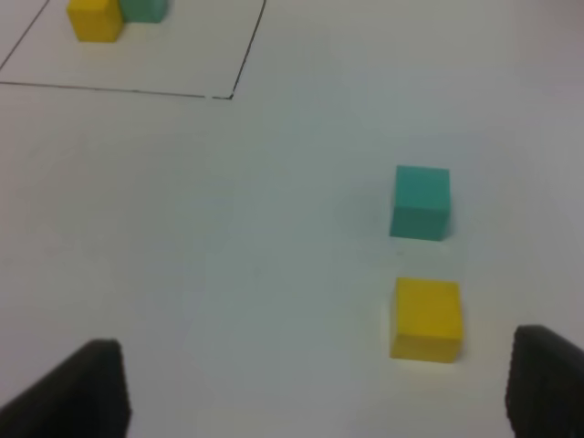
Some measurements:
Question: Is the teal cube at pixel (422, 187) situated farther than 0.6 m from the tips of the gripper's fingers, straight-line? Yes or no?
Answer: no

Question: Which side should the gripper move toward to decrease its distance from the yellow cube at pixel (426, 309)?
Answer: right

